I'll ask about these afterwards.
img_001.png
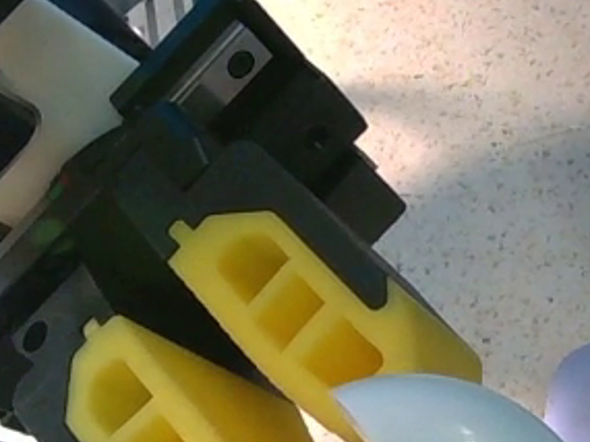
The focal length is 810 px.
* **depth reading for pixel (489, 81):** 0.436 m
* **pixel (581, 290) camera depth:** 0.350 m
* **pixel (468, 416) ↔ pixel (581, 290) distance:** 0.276 m
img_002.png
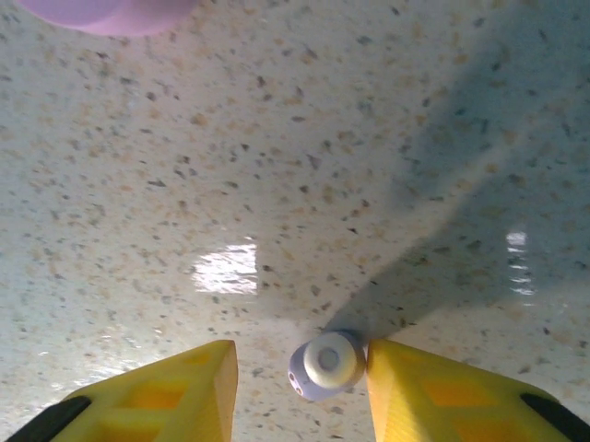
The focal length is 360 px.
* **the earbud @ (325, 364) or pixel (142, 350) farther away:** pixel (142, 350)
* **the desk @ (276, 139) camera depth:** 0.085 m
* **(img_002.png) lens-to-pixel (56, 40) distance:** 0.091 m
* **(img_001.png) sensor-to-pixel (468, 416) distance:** 0.095 m
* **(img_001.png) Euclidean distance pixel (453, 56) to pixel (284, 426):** 0.344 m
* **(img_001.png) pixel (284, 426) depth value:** 0.157 m
